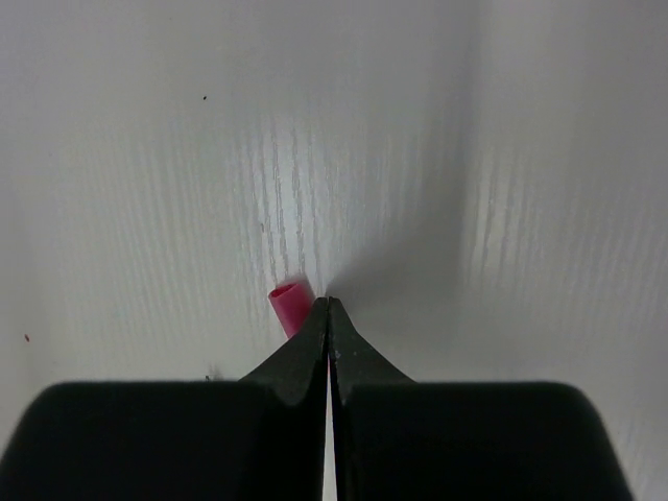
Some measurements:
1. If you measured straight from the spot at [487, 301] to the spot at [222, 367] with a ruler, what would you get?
10.9 centimeters.
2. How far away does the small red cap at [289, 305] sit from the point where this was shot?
15.0 centimeters.
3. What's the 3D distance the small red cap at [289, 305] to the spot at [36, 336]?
13.1 centimeters.
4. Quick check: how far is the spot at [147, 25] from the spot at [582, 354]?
18.6 centimeters.
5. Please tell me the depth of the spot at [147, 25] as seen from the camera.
13.8 centimeters.
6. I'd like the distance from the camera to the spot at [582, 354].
13.8 centimeters.
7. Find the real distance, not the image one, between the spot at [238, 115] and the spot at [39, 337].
14.5 centimeters.
